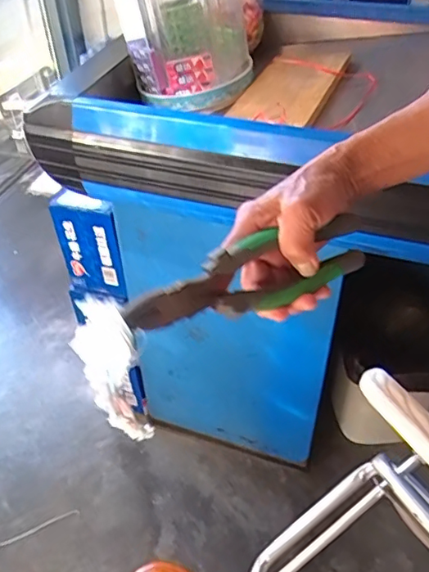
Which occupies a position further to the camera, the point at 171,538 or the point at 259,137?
the point at 171,538

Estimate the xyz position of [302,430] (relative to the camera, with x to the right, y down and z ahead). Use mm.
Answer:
(182, 299, 1132)

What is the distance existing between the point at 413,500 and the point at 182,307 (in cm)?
24.3

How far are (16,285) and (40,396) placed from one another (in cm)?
44.2

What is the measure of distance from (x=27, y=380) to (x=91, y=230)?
2.175 feet

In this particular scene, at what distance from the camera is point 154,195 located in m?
0.788

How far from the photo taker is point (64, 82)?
84.5cm

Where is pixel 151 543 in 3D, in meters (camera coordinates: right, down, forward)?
(-0.134, 0.542, 1.149)

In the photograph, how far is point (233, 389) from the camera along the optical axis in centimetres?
112.1

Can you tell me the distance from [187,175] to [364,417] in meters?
0.753

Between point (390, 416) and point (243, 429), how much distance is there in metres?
0.818

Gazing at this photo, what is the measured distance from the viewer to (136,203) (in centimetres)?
82.5

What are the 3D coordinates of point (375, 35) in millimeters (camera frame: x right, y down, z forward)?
(302, -471, 1013)

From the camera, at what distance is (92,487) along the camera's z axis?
1234 mm

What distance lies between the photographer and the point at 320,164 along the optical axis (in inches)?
16.35

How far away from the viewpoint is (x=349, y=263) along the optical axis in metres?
0.438

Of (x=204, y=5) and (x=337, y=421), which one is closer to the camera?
(x=204, y=5)

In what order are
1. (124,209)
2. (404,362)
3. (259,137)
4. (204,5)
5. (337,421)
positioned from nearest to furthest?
(259,137), (124,209), (204,5), (404,362), (337,421)

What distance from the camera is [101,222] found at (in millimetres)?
953

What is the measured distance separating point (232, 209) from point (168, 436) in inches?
29.29

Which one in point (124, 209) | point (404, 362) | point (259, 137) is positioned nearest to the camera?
point (259, 137)

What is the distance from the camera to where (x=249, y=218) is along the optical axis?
16.27 inches

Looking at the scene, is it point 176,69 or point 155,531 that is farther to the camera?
point 155,531
